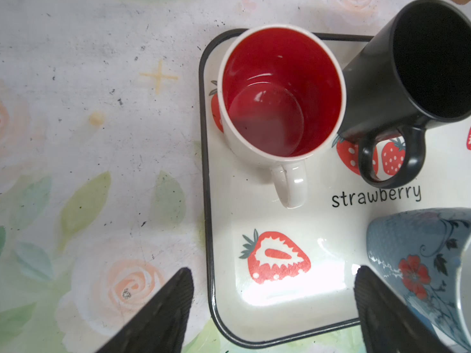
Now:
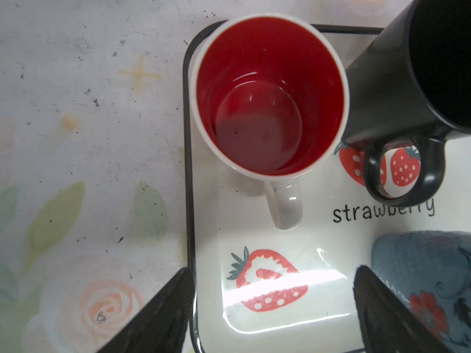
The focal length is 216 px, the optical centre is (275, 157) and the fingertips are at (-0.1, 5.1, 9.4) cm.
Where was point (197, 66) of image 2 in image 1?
[222, 68]
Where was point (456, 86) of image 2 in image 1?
[434, 85]
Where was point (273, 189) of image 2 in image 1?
[283, 170]
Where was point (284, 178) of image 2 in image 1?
[293, 159]
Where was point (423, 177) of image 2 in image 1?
[407, 161]
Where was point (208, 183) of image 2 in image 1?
[221, 172]
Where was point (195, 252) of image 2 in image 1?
[212, 232]
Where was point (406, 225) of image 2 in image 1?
[396, 208]
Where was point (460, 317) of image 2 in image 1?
[438, 268]
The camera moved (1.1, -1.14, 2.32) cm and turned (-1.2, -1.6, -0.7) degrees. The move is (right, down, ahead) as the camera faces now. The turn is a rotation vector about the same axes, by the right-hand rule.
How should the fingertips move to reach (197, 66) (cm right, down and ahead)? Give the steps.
Match in image 1: (222, 68)
Lens distortion: small
Corrected for the turn = (222, 68) rotated by (1.2, 1.6, 0.7) degrees = (229, 63)
Parallax in x = 229 - 197 = 32 px
Pixels from centre = 229 - 275 = -46 px
Depth = (focal length * move right - pixels from centre * move ahead) / parallax = (216 * 1.1 - (-46) * 2.32) / 32 = (237.6 - (-106.72)) / 32 = 344.32 / 32 = 10.8 cm
Right of the camera ~ -3.9 cm
Down from the camera ~ -4.3 cm
Offset = (right, down, depth) - fingertips = (-3.9, -4.3, 10.8) - (-0.1, 5.1, 9.4) = (-3.8, -9.4, 1.4) cm
If I closed now, would that point be between the fingertips? no
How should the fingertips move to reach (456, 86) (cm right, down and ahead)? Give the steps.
Match in image 1: (434, 85)
Lens distortion: small
Corrected for the turn = (434, 85) rotated by (1.2, 1.6, 0.7) degrees = (446, 80)
Parallax in x = 446 - 456 = -10 px
Pixels from centre = 446 - 275 = 171 px
Depth = (focal length * move right - pixels from centre * move ahead) / parallax = (216 * 1.1 - 171 * 2.32) / (-10) = (237.6 - 396.72) / (-10) = -159.12 / (-10) = 15.9 cm
Right of the camera ~ 13.4 cm
Down from the camera ~ -4.9 cm
Offset = (right, down, depth) - fingertips = (13.4, -4.9, 15.9) - (-0.1, 5.1, 9.4) = (13.5, -10.0, 6.5) cm
If I closed now, would that point be between the fingertips? no
